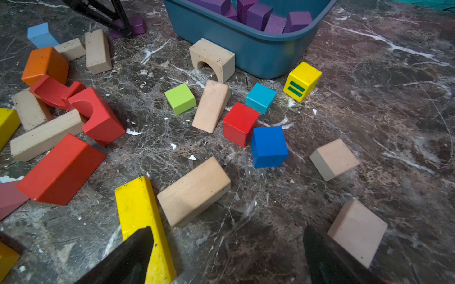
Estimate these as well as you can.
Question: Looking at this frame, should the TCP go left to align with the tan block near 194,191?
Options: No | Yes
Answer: Yes

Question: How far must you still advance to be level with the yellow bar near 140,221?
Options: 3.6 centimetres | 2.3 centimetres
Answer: 3.6 centimetres

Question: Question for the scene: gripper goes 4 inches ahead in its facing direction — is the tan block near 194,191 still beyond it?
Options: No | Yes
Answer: No

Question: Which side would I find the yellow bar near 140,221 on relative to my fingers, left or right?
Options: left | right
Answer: left

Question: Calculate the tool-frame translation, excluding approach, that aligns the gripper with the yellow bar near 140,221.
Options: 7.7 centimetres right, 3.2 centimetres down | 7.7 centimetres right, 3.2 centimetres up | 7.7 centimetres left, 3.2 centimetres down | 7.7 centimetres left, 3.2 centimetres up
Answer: 7.7 centimetres left, 3.2 centimetres down

